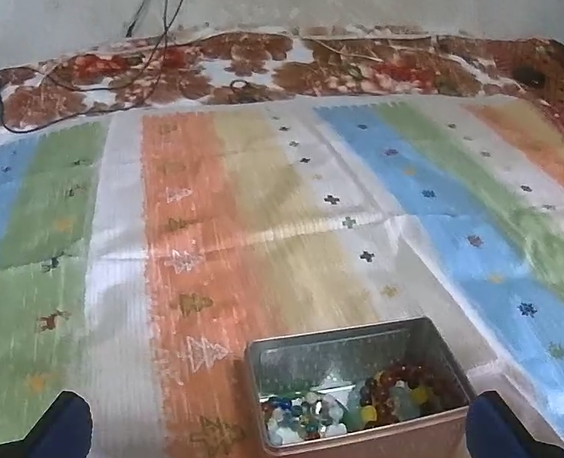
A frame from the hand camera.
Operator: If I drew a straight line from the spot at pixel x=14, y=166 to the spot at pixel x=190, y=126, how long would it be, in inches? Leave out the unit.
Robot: 11.9
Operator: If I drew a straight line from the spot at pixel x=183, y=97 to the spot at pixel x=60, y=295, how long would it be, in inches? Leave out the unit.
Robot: 22.2
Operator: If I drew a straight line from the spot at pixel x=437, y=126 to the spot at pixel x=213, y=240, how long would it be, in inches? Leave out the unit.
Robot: 20.7
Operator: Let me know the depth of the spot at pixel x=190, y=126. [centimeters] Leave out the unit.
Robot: 76.6
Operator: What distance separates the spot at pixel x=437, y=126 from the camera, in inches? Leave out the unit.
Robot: 32.6
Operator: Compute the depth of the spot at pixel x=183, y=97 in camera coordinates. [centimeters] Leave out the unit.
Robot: 88.4
